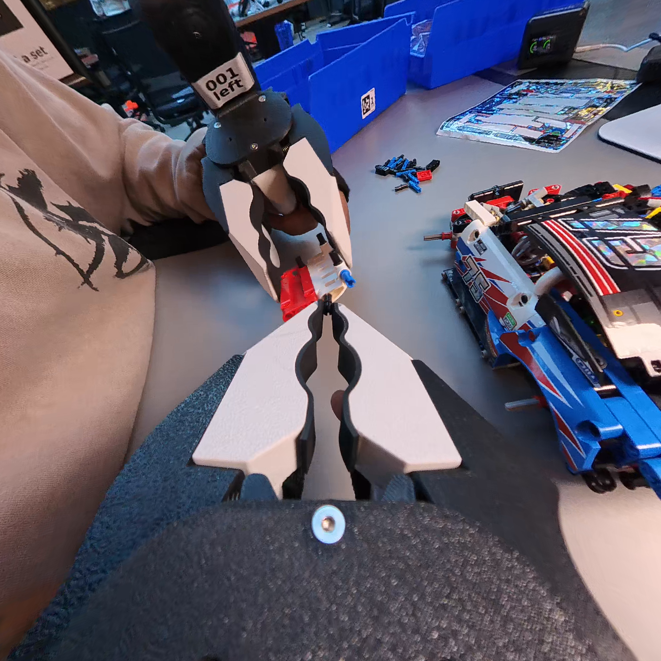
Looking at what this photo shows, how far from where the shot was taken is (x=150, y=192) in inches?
13.50

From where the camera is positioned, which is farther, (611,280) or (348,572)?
(611,280)

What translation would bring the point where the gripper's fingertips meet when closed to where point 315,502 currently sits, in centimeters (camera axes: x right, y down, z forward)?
(-0.3, 4.7, -10.0)

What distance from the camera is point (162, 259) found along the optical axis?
368 mm

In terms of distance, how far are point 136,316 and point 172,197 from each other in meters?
0.164

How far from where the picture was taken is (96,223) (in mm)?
278

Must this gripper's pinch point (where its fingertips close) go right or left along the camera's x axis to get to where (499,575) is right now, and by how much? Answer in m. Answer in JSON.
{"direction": "right", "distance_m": 0.027}

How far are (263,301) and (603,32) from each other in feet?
2.464

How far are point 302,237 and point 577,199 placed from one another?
243 mm

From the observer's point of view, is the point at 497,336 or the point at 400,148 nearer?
the point at 497,336

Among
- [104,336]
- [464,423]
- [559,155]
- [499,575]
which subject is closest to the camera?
[499,575]

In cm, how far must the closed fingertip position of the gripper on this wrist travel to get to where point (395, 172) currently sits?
28.8

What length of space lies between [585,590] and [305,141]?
246 mm

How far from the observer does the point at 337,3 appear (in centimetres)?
406.7

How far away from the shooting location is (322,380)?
8.11 inches

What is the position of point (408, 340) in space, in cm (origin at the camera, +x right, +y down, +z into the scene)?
(5.9, 0.7, 20.9)

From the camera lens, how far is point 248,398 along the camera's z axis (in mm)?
79

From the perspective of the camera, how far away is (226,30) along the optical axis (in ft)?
0.539

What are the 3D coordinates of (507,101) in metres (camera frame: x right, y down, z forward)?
(0.260, -0.337, 0.407)

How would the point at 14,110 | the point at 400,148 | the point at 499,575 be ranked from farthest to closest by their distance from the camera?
1. the point at 400,148
2. the point at 14,110
3. the point at 499,575

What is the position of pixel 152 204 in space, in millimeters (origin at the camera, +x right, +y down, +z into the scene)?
(-227, -161, 354)

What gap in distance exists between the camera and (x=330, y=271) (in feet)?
0.618

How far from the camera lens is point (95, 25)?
2176mm

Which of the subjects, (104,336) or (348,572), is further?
(104,336)

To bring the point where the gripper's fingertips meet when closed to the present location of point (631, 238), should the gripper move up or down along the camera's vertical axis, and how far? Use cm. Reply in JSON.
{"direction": "up", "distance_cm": 3.0}

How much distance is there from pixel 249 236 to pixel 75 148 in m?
0.263

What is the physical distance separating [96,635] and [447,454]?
6.7 cm
